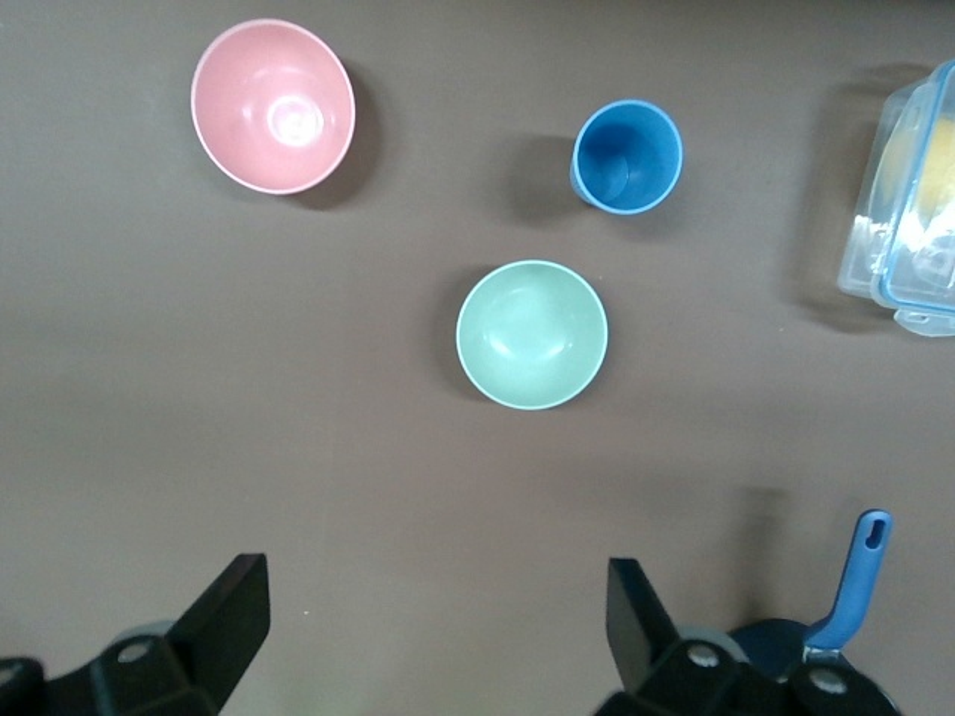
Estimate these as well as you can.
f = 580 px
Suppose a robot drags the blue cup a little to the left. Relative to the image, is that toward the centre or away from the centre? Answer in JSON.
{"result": "toward the centre"}
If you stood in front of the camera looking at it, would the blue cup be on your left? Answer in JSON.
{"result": "yes"}
